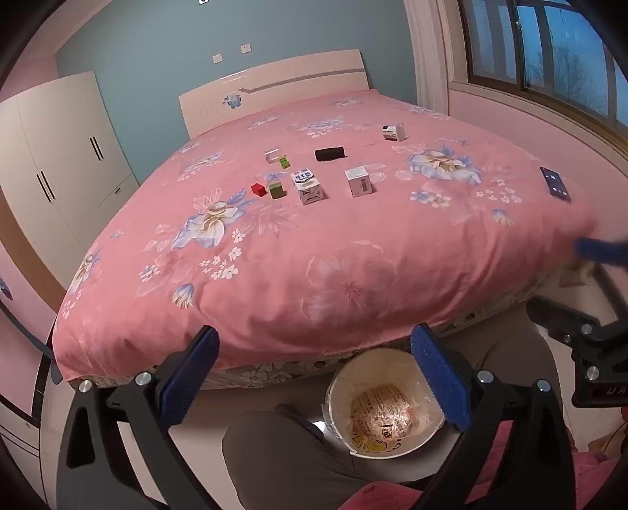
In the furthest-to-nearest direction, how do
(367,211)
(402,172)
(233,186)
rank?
(233,186)
(402,172)
(367,211)

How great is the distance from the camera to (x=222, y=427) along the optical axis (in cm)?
63.7

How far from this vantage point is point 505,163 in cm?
50.1

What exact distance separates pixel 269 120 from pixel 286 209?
4.361ft

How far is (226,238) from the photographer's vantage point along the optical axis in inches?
17.98

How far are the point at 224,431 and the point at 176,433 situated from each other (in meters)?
0.227

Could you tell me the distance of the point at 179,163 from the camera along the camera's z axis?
1202 mm

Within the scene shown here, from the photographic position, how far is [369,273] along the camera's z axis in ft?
1.164

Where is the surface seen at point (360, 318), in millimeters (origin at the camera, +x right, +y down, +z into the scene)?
(70, 92, 370)

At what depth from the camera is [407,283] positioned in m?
0.356

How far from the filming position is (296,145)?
831 millimetres

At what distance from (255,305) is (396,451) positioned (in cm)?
41.8

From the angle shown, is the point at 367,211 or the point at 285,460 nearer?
the point at 285,460

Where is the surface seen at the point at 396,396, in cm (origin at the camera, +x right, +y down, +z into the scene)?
(23.8, 40.4, 61.1)

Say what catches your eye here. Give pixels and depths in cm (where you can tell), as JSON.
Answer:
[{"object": "stiff milk carton", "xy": [309, 187], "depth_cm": 47.6}, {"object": "soft quilt", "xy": [275, 275], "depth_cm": 37.0}, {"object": "lined bin", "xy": [387, 404], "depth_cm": 61.7}, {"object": "window", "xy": [550, 51]}]

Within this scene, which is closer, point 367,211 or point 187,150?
point 367,211

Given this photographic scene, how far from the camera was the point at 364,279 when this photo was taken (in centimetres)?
35.5

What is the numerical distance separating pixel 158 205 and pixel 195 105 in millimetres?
1690
